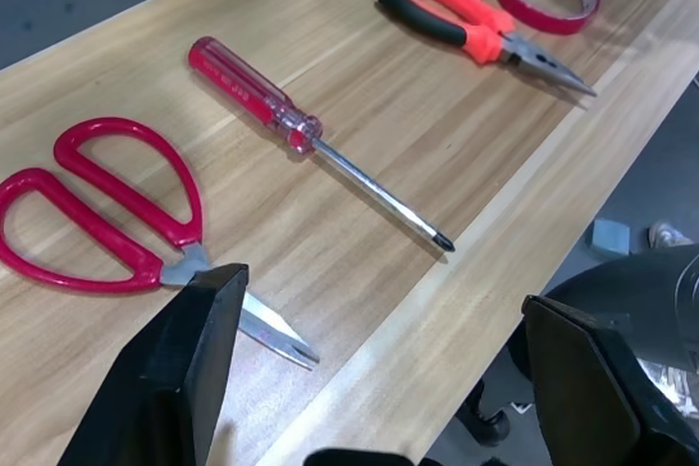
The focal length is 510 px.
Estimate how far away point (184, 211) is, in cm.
25.5
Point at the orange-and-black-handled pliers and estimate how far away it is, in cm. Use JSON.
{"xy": [484, 33], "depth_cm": 32.6}
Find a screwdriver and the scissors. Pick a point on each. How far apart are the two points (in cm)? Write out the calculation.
Screwdriver: at (211, 58), depth ≈ 27.2 cm
Scissors: at (263, 324), depth ≈ 23.1 cm
Difference in the image plane ≈ 14.4 cm
Depth difference = 27.2 - 23.1 = 4.1 cm
Distance = √(difference in the image plane² + depth difference²) = √(14.4² + 4.1²) = 15.0 cm
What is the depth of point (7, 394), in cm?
20.7
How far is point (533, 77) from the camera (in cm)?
32.8
